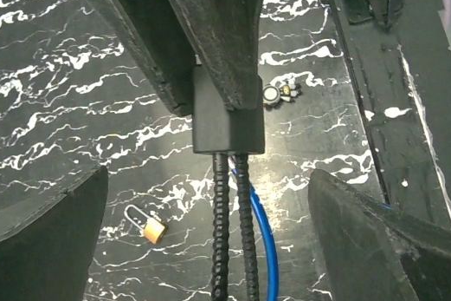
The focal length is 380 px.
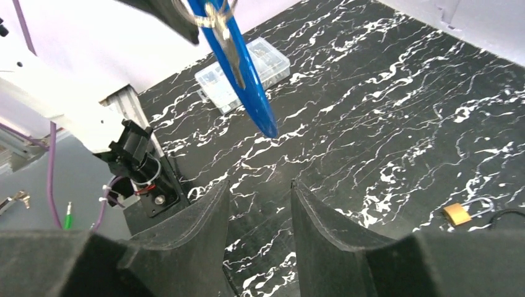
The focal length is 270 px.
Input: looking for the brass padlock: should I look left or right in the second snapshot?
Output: right
